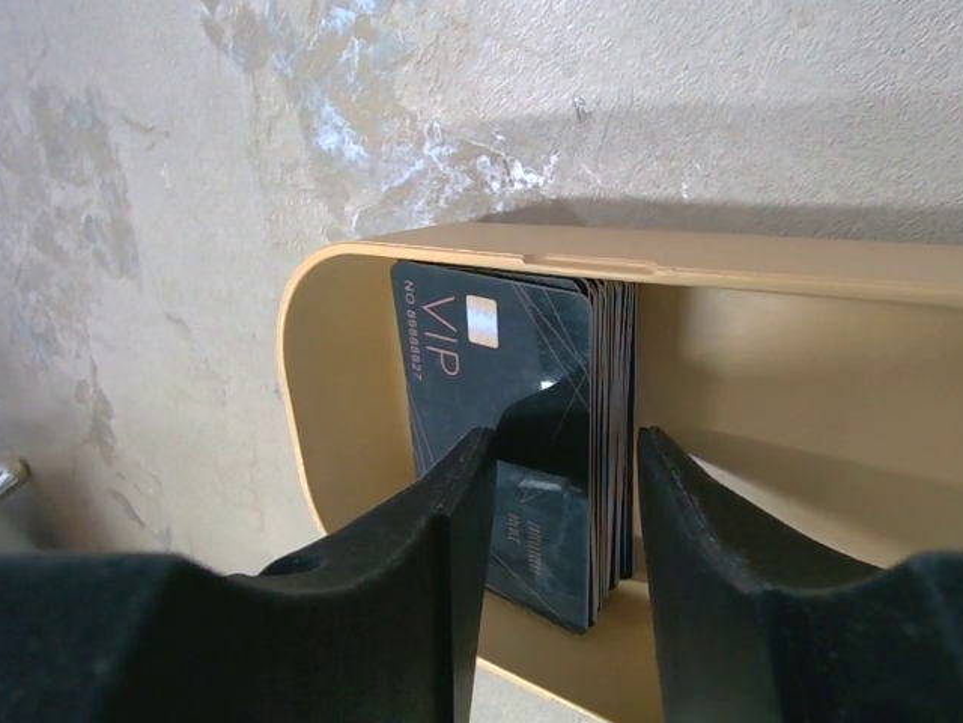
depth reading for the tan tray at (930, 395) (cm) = 12.1
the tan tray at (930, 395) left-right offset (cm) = 6.8 to the right
